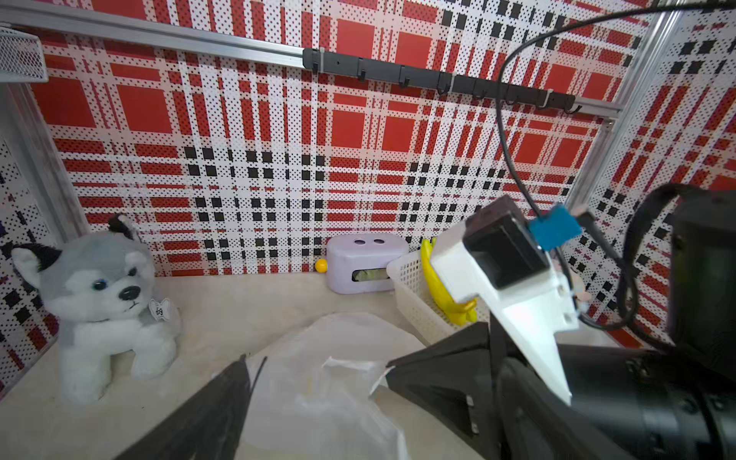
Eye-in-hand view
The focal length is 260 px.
how far is it the spot at pixel x=610, y=430 to the spot at pixel x=339, y=191
In cm, please. Roughly is fine. Say it as you would aloud.
=> fifty-seven centimetres
What depth does the camera see the spot at pixel x=265, y=231 at? In cm, please. Roughly is fine. Say it as you would aloud.
=> sixty-three centimetres
Which has the larger depth value, the spot at pixel x=444, y=44 or the spot at pixel x=339, y=191?
=> the spot at pixel x=339, y=191
Is the spot at pixel x=597, y=347 less than 30 centimetres away from where the picture was taken? Reply YES or NO.
=> YES
Tell me which of the spot at pixel x=536, y=140 and the spot at pixel x=194, y=84 sits nearer to the lens.
=> the spot at pixel x=194, y=84
